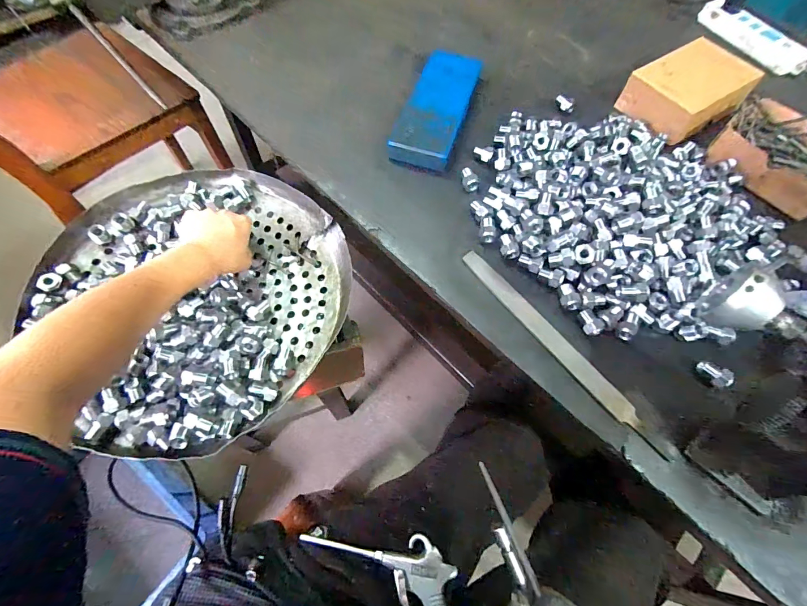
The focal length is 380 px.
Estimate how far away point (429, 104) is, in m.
0.565
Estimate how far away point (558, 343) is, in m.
0.418
